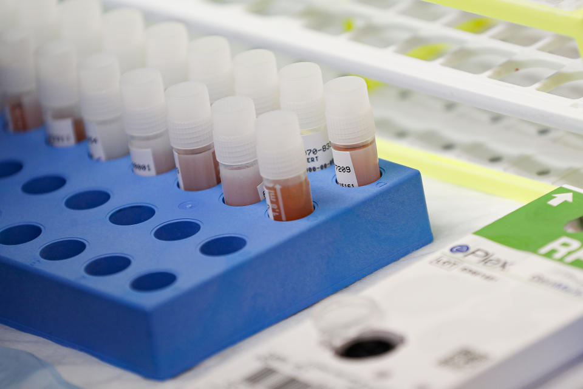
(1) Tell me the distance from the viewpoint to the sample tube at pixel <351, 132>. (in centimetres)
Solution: Approx. 38.9cm
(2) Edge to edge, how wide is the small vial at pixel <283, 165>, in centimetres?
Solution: Approx. 1.2cm
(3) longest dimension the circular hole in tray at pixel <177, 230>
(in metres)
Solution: Approx. 0.013m
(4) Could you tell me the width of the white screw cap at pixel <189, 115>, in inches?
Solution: Approx. 0.5in
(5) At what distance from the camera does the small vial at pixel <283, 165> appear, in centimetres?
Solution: Approx. 37.6cm
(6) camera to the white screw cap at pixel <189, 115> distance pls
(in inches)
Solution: Approx. 15.7in
